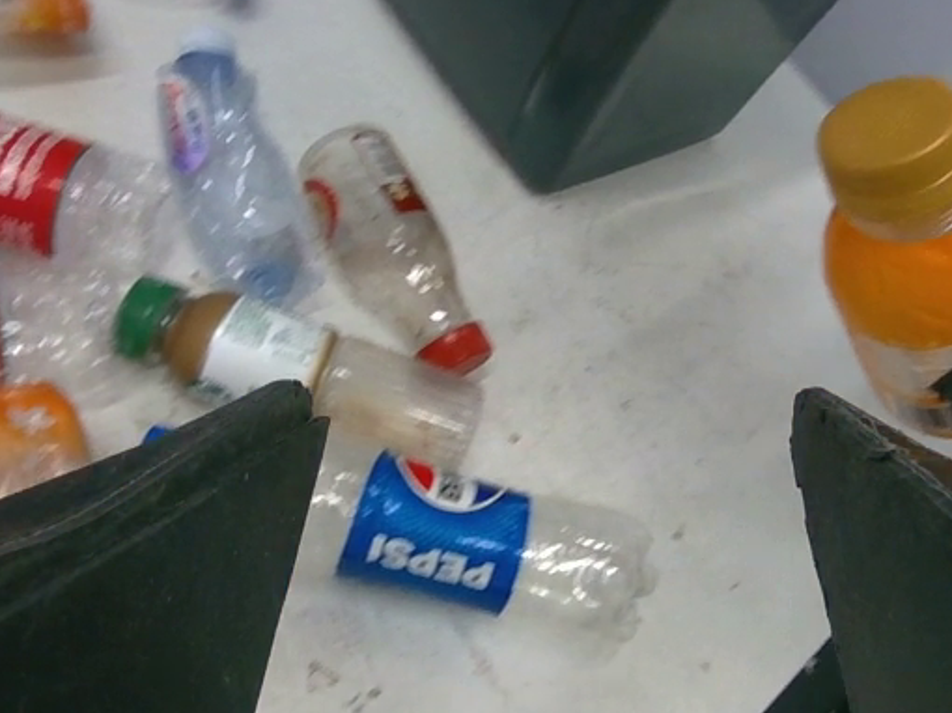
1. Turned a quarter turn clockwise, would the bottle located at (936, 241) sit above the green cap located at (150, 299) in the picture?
no
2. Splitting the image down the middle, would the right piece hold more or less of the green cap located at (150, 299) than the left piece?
less
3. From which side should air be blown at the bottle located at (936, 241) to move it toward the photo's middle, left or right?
right
